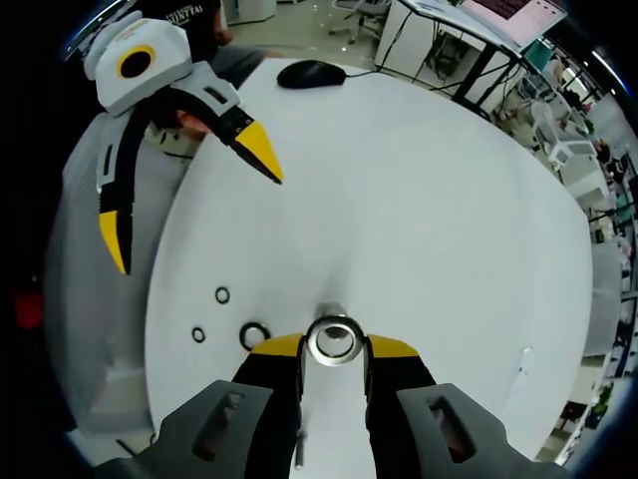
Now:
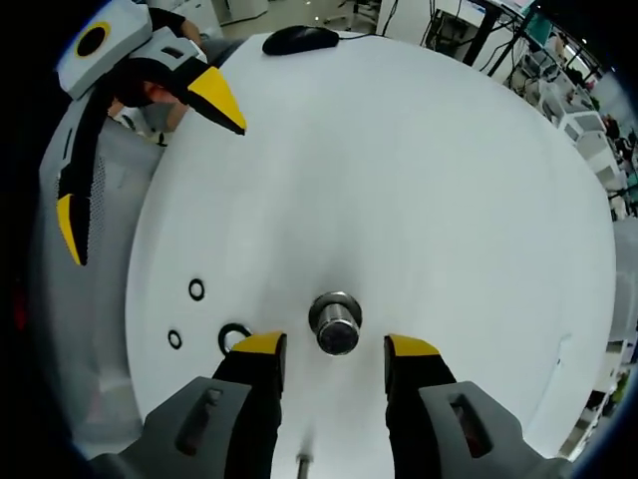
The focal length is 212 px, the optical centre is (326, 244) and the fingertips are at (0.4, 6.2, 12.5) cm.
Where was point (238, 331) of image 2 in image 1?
[257, 328]
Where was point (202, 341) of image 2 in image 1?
[225, 337]
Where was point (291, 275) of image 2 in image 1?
[301, 286]
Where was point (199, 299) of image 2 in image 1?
[224, 303]
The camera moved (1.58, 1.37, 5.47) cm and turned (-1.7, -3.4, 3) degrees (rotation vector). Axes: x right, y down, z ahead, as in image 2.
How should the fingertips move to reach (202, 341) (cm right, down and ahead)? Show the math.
Same point in image 1: (225, 337)
Lens distortion: too large to triangulate
Depth ≈ 14.6 cm
Right of the camera ≈ -10.7 cm
Down from the camera ≈ 8.4 cm
Offset = (right, down, depth) − fingertips = (-10.7, 8.4, 14.6) − (0.4, 6.2, 12.5) = (-11.1, 2.2, 2.1) cm
Between the fingers? no
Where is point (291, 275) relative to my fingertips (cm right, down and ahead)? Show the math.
Same point in image 1: (301, 286)
Lens distortion: small
With the camera's turn undone = (301, 286) rotated by (1.7, 3.4, -3) degrees = (316, 280)
Parallax in x = 316 − 291 = 25 px
Pixels from centre = 316 − 326 = -10 px
Depth = (focal length × move right − pixels from centre × move ahead) ÷ parallax = (212 × 1.58 − (-10) × 5.47) ÷ 25 = (334.96 − (-54.7)) ÷ 25 = 389.66 ÷ 25 = 15.6 cm
Right of the camera = (x − centre x) × depth ÷ focal length = (291 − 326) × 15.6 ÷ 212 = -2.6 cm
Down from the camera = (y − centre y) × depth ÷ focal length = (275 − 244) × 15.6 ÷ 212 = 2.3 cm
Offset = (right, down, depth) − fingertips = (-2.6, 2.3, 15.6) − (0.4, 6.2, 12.5) = (-3.0, -3.9, 3.1) cm
Between the fingers? no
